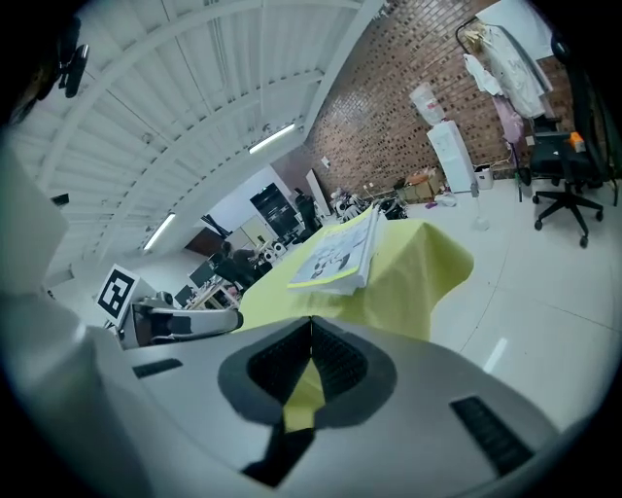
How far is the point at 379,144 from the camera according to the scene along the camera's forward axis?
2.276 m

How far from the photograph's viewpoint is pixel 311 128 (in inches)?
135.80

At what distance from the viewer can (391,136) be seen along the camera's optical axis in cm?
197.1

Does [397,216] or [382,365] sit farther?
[397,216]

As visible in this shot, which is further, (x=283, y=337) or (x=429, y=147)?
(x=429, y=147)

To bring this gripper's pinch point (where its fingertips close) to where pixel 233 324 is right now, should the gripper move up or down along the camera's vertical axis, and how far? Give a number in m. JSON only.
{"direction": "down", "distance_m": 0.033}

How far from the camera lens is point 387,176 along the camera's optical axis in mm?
2626

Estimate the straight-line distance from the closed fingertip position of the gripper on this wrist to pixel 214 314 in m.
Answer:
0.106

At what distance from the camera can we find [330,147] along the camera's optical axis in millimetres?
3400

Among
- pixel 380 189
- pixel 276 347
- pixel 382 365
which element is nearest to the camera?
pixel 382 365

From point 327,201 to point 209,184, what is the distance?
12.487 ft

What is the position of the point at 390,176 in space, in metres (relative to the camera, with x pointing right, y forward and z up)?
(1.647, 2.563, 1.471)

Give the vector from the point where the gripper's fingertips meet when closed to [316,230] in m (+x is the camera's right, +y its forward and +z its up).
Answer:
(0.147, 2.458, 0.397)

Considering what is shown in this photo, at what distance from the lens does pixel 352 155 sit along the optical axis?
119.35 inches

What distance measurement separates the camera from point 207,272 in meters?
2.846

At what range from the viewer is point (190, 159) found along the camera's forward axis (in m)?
2.158

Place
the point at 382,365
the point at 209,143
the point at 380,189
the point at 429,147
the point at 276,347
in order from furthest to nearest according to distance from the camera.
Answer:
the point at 380,189
the point at 209,143
the point at 429,147
the point at 276,347
the point at 382,365

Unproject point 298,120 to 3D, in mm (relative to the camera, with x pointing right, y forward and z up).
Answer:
(-261, 3291, 3580)

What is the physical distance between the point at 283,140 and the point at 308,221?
3.214 meters

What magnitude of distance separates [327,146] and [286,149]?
1.303 metres

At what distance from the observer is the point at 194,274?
2.784 m

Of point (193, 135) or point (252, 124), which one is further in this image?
point (252, 124)

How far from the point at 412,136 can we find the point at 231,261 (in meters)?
3.441

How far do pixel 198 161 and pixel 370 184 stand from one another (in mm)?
3875

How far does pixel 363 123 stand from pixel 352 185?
5.501ft

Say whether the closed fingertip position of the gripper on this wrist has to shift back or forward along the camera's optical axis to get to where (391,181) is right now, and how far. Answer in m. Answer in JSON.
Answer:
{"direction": "forward", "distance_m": 2.512}

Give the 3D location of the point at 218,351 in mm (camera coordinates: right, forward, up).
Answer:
(-45, 58, -51)
